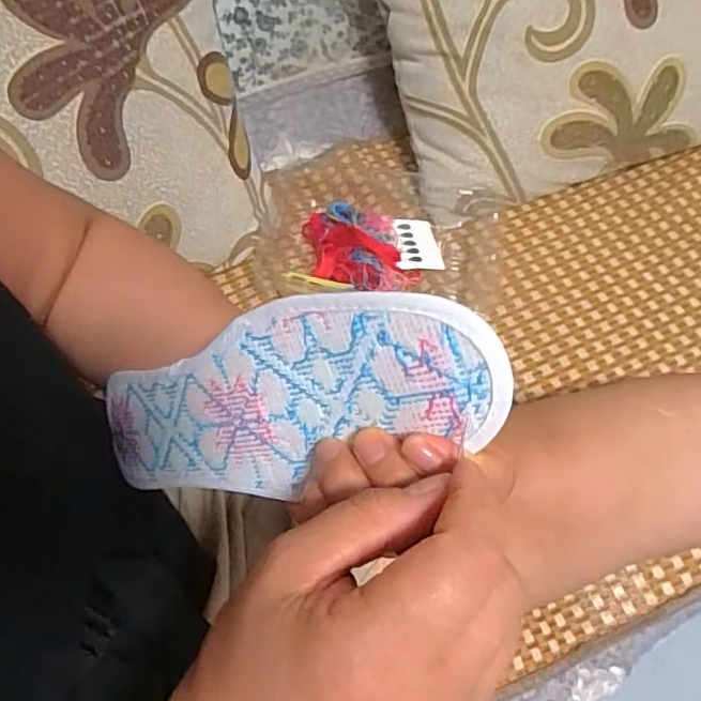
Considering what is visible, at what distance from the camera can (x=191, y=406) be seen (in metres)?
0.290

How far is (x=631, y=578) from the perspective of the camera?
0.542 m

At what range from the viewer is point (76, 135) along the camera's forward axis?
49.5 cm

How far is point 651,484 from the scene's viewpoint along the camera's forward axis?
45.6 centimetres

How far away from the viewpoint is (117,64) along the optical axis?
0.500 m

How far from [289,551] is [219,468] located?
4.20 inches

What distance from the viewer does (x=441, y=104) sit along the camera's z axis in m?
0.665

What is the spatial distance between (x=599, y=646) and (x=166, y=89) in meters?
0.589

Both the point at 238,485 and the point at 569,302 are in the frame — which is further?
the point at 569,302

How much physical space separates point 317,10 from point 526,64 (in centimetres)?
23.6

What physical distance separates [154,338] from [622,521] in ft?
1.125

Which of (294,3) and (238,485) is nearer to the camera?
(238,485)

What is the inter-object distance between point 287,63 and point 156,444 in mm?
554

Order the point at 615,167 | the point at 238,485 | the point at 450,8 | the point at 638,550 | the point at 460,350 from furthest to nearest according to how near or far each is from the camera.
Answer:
the point at 615,167 → the point at 450,8 → the point at 638,550 → the point at 238,485 → the point at 460,350

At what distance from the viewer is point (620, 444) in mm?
459

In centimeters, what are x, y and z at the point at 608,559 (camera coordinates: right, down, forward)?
(18.5, 15.4, 45.8)

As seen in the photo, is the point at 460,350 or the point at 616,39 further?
the point at 616,39

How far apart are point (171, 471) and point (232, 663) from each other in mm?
148

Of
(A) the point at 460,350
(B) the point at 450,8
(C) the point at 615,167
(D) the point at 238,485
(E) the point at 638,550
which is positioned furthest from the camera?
(C) the point at 615,167

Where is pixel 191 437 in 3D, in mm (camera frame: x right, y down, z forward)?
(-78, 43, 297)

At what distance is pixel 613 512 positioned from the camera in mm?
446

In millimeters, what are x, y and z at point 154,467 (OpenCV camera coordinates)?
(-105, 63, 322)

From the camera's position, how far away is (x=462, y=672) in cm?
16.5
